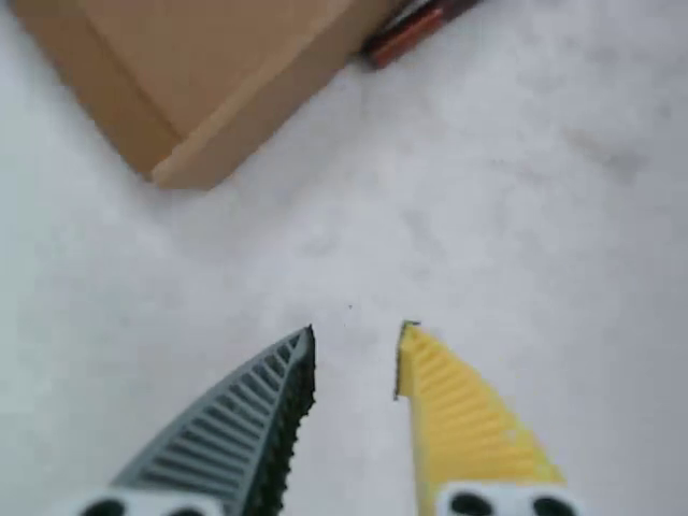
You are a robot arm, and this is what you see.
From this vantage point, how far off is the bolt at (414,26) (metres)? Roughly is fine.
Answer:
~0.17 m
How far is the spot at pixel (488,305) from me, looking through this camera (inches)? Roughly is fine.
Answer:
~7 in
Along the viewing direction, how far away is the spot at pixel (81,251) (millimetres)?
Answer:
~222 mm
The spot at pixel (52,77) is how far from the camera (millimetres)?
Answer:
~219 mm
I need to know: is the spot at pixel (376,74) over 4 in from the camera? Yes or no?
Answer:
Yes
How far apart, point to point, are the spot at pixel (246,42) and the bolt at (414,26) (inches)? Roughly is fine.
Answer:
~3 in
